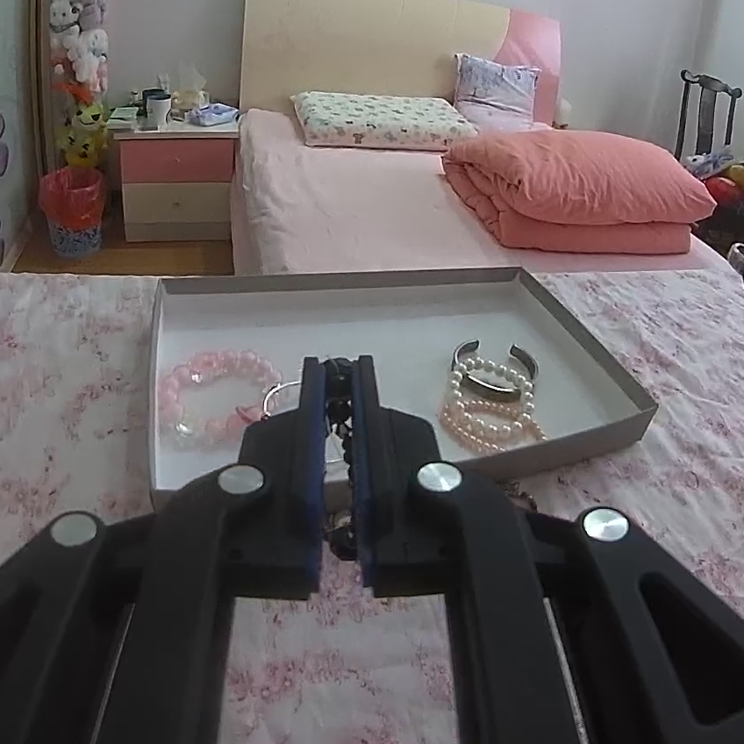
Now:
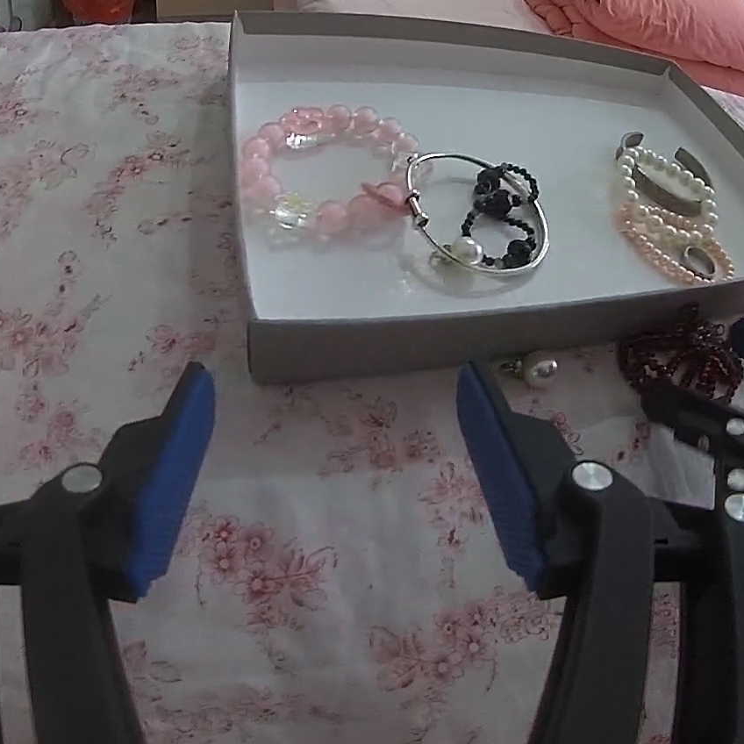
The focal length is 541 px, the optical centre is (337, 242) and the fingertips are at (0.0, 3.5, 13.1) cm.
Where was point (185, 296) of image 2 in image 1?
[122, 477]
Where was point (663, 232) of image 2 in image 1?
[478, 419]
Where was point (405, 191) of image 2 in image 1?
[262, 412]
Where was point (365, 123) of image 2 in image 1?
[247, 361]
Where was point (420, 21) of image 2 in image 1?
[303, 276]
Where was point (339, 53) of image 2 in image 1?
[240, 305]
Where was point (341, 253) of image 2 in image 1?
[222, 451]
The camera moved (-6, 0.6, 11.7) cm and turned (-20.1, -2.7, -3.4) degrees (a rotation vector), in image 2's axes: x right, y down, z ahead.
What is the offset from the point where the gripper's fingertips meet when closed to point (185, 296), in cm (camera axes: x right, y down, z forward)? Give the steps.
Match in image 1: (122, 477)
Lens distortion: too large to triangulate
Estimated depth ~ 18.7 cm
Right of the camera = (x - centre x) * depth / focal length = (185 - 337) * 18.7 / 541 = -5.3 cm
Down from the camera = (y - centre y) * depth / focal length = (296 - 242) * 18.7 / 541 = 1.9 cm
From the fingertips = (right, down, depth) - fingertips = (-5.3, 1.9, 18.7) - (0.0, 3.5, 13.1) = (-5.3, -1.6, 5.6) cm
Between the fingers? no
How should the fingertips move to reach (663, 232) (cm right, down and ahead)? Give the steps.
Match in image 1: (478, 419)
Lens distortion: too large to triangulate
Estimated depth ~ 23.3 cm
Right of the camera ~ 16.2 cm
Down from the camera ~ -0.5 cm
From the fingertips = (right, down, depth) - fingertips = (16.2, -0.5, 23.3) - (0.0, 3.5, 13.1) = (16.2, -4.0, 10.2) cm
Between the fingers? no
